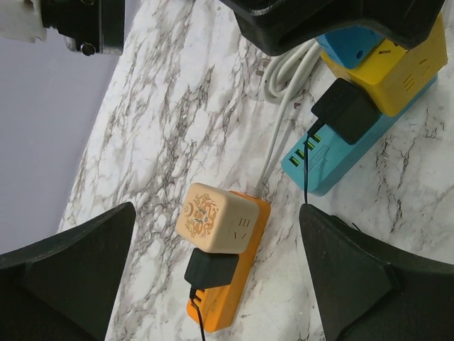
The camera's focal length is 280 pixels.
A horizontal line sweeps up the photo from the bottom edge. Which of the teal power strip located at (333,156) or the cream cube socket does it touch first?
The cream cube socket.
Which way would a fan aimed from the teal power strip located at (333,156) at the cream cube socket push the air, right or left as seen by the camera?
Left.
If the image were rotated by 180 degrees, would the orange power strip located at (218,303) lie to the left or right of the black adapter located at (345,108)?
Right.
Seen from the camera, in which direction would pushing the cream cube socket sideways never bring it nearer to the teal power strip located at (333,156): left or right?
Left.
Trimming the picture from its right side, which would disappear sooner: the black adapter or the orange power strip located at (218,303)?
The black adapter.
